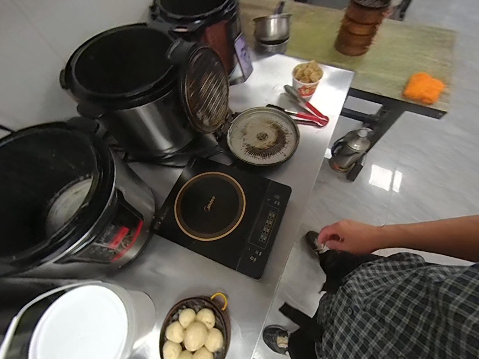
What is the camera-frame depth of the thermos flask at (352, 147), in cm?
147.3
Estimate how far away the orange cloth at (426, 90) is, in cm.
94.0
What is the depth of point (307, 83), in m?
0.803
